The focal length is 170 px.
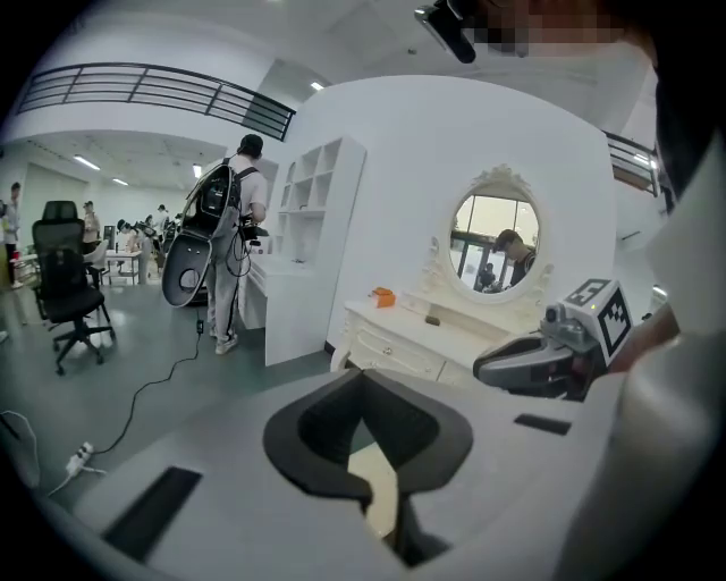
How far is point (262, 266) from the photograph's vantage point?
4.002ft

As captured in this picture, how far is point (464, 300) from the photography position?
78.1 cm

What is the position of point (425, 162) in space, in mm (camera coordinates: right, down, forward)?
(406, -786, 912)

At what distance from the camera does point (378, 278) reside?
46.92 inches

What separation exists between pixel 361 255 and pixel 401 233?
14.53 inches

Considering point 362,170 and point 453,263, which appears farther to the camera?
point 362,170

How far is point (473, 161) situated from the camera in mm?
715

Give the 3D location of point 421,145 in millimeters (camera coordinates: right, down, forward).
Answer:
(397, -940, 919)

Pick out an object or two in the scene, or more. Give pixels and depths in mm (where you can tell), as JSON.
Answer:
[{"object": "oval mirror", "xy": [494, 240]}, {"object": "stool", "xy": [373, 482]}, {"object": "backpack", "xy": [211, 202], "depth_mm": 778}, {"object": "office chair", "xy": [69, 274]}]

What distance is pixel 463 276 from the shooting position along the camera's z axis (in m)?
0.81

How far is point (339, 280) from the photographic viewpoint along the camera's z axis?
1473mm

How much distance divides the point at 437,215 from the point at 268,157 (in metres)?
3.37

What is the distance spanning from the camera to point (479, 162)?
696 millimetres

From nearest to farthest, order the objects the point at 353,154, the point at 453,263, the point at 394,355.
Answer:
the point at 394,355 < the point at 453,263 < the point at 353,154

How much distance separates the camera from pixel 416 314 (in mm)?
813

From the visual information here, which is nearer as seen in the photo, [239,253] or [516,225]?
[516,225]

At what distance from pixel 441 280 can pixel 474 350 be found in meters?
0.43

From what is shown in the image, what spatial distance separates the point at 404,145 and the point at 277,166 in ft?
9.79
